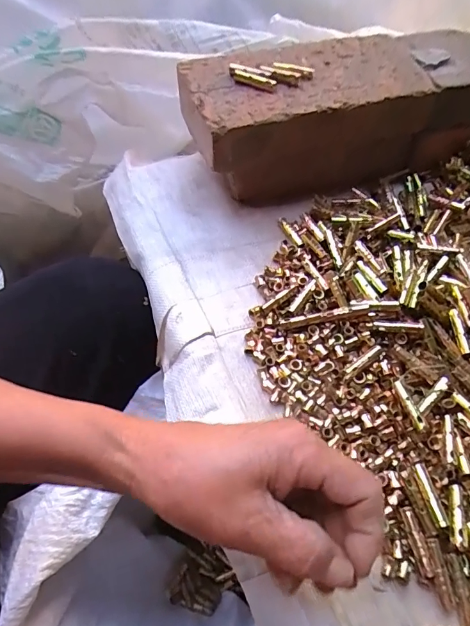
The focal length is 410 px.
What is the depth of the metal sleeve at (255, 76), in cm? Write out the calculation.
Edge pixels: (228, 70), (276, 83)
Real size ~ 4.8 cm
Size in pixels = sqrt((276 - 228)**2 + (83 - 70)**2) = 50 px
Distance = focal length * real size / size in pixels = 410 * 4.8 / 50 = 39.4 cm
